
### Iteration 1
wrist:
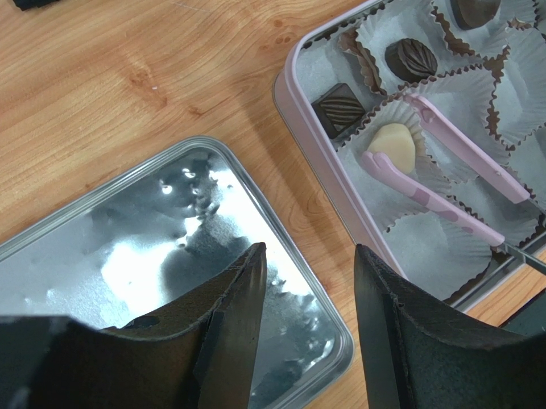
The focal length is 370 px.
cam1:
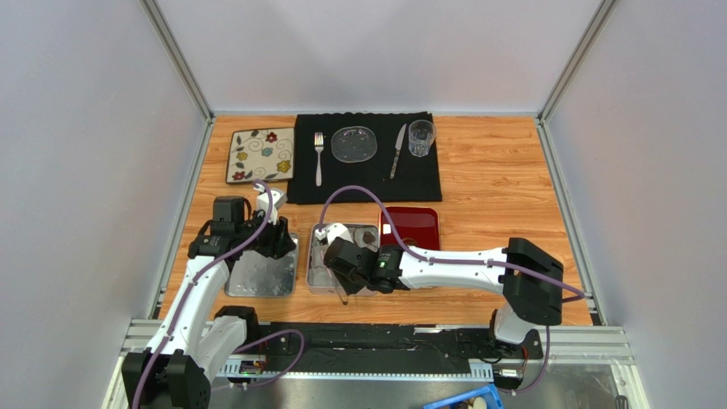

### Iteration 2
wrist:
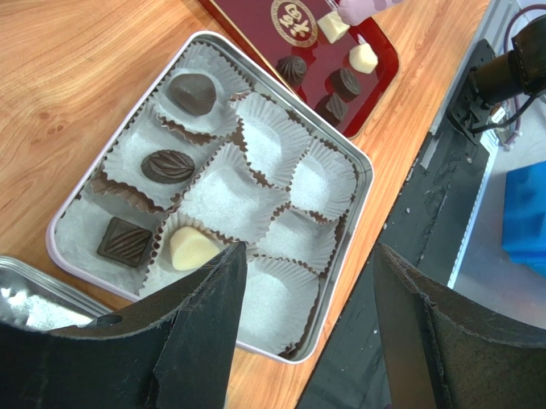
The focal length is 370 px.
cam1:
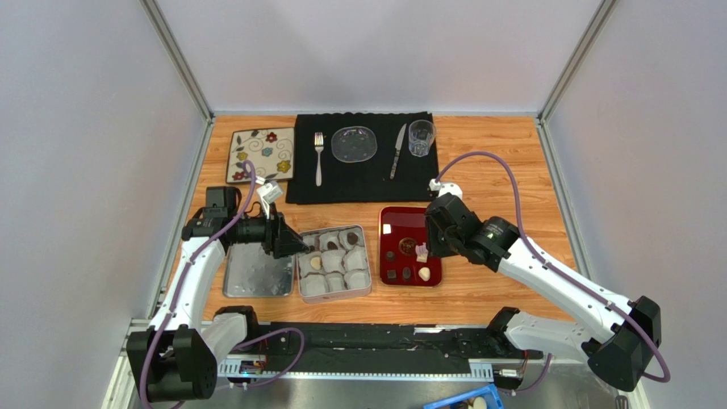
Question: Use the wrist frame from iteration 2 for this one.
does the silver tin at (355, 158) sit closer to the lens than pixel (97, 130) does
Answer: Nope.

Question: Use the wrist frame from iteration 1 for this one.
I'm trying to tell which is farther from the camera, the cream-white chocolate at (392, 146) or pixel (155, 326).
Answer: The cream-white chocolate at (392, 146).

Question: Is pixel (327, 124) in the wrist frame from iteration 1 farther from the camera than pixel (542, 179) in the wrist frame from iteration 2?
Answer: Nope.

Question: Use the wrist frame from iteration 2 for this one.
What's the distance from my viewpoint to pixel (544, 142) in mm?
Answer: About 623 millimetres.

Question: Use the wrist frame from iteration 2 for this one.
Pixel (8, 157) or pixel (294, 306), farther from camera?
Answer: Pixel (294, 306).

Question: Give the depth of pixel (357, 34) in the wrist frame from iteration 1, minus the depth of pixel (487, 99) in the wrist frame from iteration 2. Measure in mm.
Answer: -281 millimetres.

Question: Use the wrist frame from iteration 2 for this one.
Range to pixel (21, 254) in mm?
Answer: About 239 millimetres.

